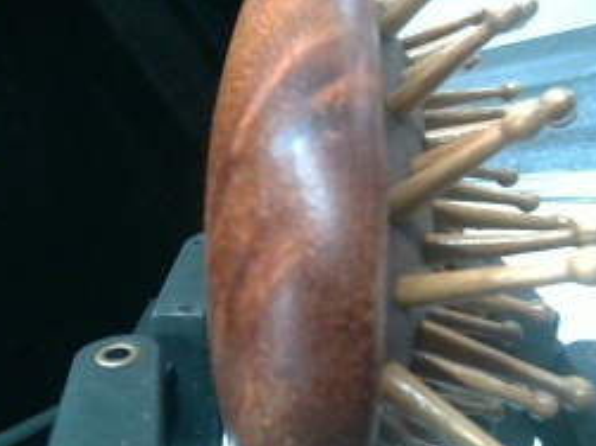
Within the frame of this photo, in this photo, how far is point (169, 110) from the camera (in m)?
1.336

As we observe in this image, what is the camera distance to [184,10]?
1.333 metres

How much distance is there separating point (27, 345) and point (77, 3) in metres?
0.775

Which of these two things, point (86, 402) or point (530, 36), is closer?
point (86, 402)

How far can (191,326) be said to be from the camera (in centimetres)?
7.8

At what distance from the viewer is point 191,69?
1372 mm

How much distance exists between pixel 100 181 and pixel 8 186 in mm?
203

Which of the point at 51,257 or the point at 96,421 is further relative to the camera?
the point at 51,257

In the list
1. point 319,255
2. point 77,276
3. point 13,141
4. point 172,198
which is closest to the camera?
point 319,255

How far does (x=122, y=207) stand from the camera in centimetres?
126.0

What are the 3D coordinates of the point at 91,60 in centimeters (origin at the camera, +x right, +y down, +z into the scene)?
(-47.3, -37.1, 117.6)

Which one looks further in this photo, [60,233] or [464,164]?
[60,233]

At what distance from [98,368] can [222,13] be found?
57.77 inches

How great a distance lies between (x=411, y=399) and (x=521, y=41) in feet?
5.757

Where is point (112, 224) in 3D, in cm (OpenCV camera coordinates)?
(-45.4, 0.4, 124.7)

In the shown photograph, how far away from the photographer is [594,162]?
1200 millimetres

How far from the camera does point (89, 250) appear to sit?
47.68 inches

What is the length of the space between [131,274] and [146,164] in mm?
280

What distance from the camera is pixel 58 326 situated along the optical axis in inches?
46.24

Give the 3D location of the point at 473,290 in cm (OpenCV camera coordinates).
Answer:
(2.1, 0.8, 6.3)

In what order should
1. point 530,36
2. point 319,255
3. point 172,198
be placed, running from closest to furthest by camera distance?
point 319,255 → point 172,198 → point 530,36

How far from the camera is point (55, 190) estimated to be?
1.143 metres

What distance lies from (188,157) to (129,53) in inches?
11.80
